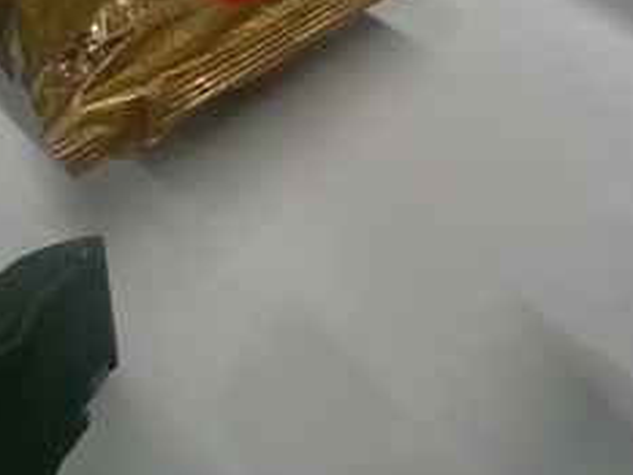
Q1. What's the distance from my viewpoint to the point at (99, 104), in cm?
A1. 11.4 centimeters

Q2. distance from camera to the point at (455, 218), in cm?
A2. 13.5 centimeters

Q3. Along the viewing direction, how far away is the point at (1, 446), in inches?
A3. 2.5 inches

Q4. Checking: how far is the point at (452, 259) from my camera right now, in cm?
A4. 13.0 centimeters

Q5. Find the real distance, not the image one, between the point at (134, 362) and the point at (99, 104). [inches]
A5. 2.1 inches

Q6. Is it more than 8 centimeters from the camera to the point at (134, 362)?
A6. yes

